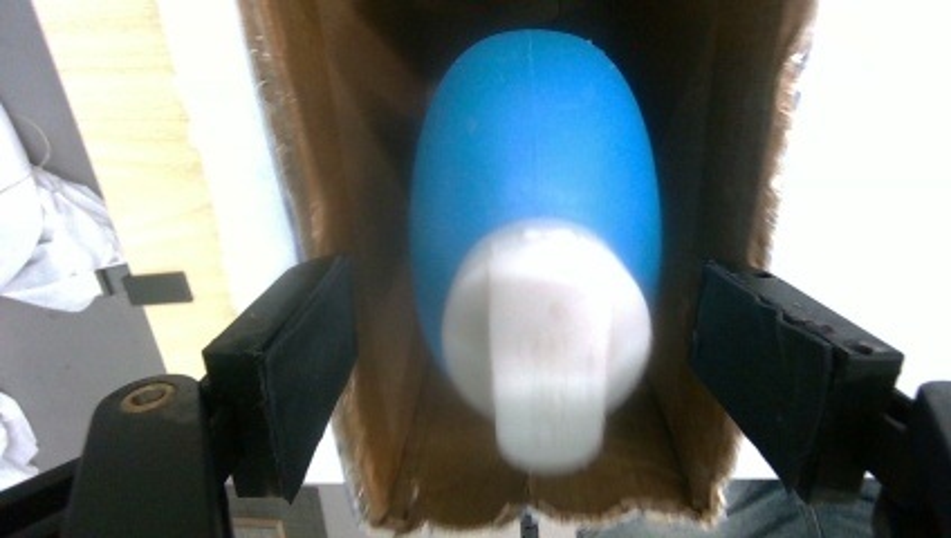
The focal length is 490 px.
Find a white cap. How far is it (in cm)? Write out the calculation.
Position in the image: (546, 337)
Opposite edges: (480, 240), (606, 420)
Apparent size = √((606 − 480)² + (420 − 240)²) = 220 px
Real size ≈ 3.2 cm
Distance from the camera = focal length × real size ÷ apparent size = 490 × 3.2 ÷ 220 = 7.1 cm
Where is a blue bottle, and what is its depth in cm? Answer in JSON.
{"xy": [537, 191], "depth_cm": 8.3}
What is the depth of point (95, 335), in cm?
106.2
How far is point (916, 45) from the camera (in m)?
0.22
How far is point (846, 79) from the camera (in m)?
0.23
